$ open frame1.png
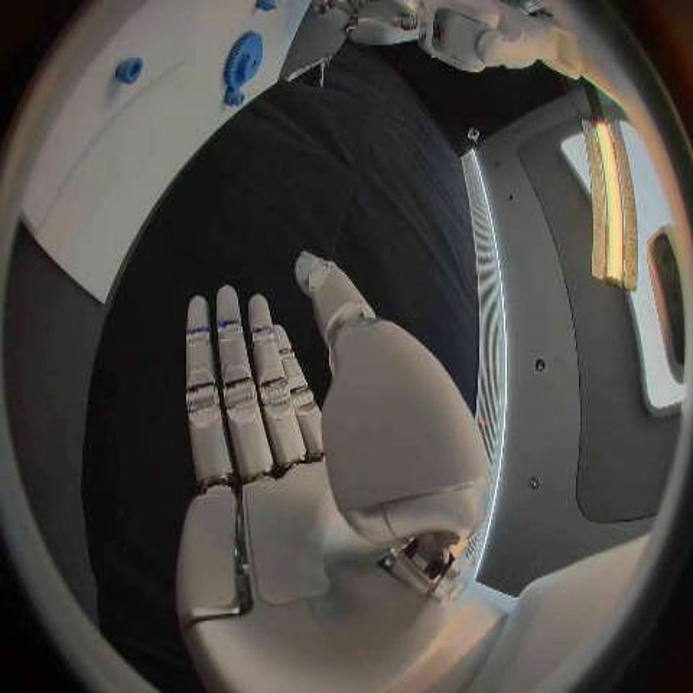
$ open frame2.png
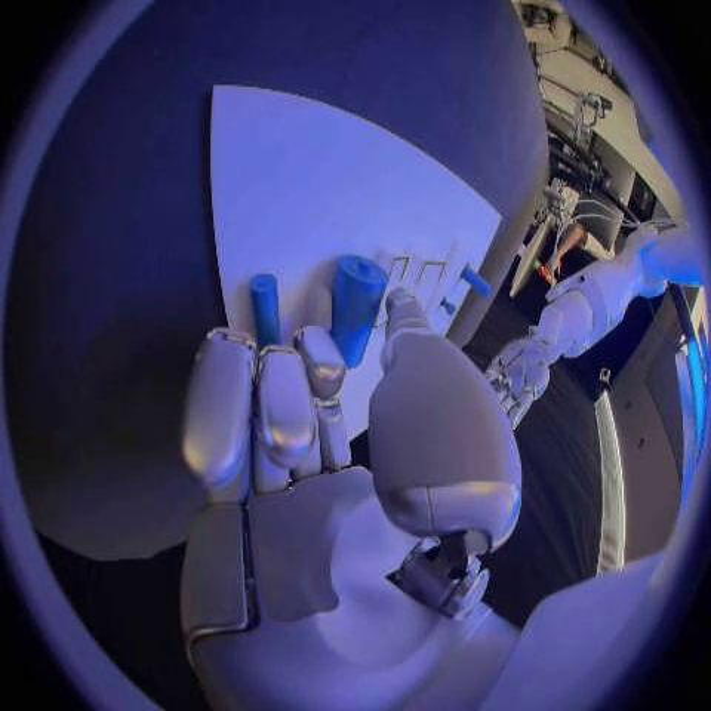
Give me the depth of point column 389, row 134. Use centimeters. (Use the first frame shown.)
94.6
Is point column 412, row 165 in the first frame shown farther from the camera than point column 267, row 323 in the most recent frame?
yes
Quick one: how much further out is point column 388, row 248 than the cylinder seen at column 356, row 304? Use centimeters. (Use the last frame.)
2.5
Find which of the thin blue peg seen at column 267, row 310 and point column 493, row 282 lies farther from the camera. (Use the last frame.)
point column 493, row 282
